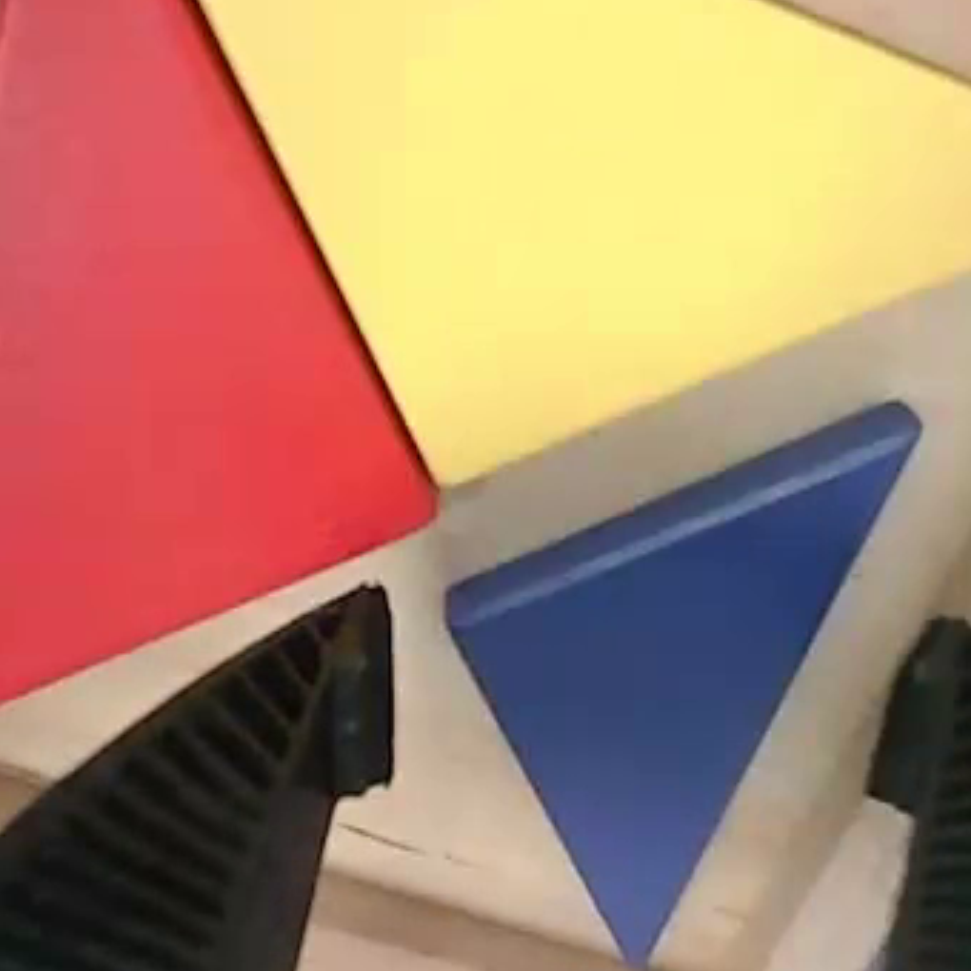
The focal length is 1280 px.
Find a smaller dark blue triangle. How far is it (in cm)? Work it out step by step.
Location: (681, 601)
Endpoints: (521, 556), (783, 691)
Size in the image = sqrt((783 - 521)^2 + (691 - 556)^2) = 295 px
Real size ≈ 3.2 cm
Depth = focal length * real size / size in the image = 1280 * 3.2 / 295 = 13.9 cm
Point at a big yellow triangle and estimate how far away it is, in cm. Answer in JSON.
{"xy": [541, 138], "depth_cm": 11.3}
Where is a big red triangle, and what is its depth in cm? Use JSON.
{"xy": [78, 341], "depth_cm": 12.0}
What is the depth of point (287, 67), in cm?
11.1
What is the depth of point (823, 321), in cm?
11.9
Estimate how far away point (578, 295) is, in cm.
11.8
